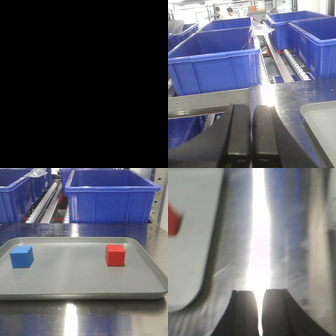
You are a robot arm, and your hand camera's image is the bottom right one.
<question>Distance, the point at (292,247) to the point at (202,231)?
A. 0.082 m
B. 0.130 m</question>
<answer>B</answer>
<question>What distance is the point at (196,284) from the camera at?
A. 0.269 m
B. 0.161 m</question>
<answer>A</answer>
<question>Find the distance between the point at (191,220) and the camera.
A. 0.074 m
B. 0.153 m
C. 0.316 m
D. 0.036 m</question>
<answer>C</answer>
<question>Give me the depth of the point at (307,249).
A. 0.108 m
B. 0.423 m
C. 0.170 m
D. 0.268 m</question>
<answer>D</answer>
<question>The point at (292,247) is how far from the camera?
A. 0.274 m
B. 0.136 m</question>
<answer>A</answer>
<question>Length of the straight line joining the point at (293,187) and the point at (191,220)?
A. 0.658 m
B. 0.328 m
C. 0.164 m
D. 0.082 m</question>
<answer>C</answer>
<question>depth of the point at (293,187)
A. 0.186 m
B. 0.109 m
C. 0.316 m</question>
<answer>C</answer>
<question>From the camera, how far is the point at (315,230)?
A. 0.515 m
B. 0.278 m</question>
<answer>B</answer>
